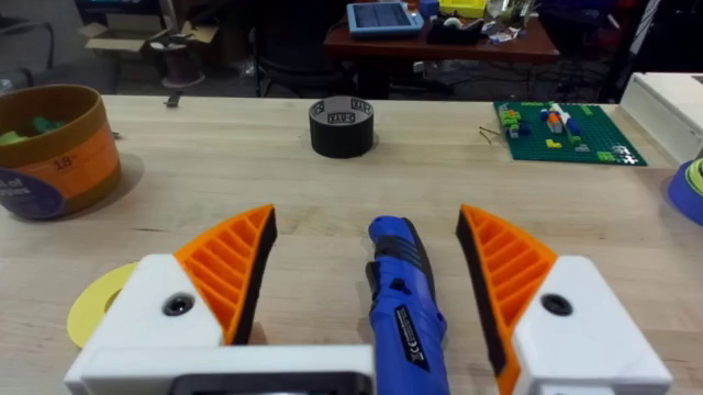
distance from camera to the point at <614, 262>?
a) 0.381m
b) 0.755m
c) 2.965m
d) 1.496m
a) 0.381m

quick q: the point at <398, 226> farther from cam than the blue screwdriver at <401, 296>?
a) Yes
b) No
a) Yes

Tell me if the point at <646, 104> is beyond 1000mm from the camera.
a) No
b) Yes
a) No

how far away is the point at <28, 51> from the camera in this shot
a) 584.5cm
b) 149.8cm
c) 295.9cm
c) 295.9cm

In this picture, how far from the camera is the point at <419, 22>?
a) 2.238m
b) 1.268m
b) 1.268m

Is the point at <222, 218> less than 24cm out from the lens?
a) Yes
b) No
b) No

